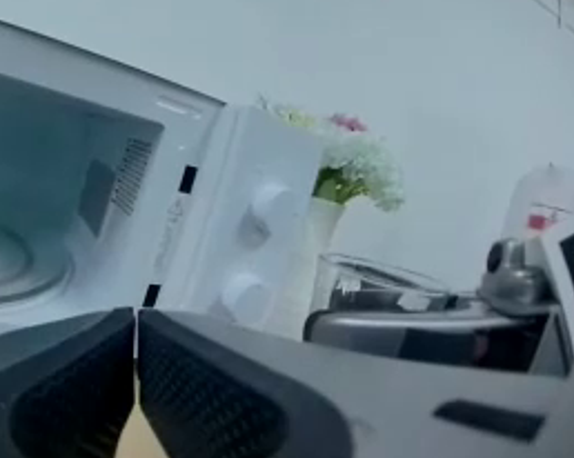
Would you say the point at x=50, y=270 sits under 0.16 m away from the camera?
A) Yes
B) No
B
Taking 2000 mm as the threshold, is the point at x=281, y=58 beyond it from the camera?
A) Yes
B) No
B
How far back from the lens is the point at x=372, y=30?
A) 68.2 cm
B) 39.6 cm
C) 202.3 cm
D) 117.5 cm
D
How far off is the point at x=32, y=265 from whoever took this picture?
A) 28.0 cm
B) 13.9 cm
A
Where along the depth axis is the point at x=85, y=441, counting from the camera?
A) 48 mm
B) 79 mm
B
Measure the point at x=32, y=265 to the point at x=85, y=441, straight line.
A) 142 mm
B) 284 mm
B
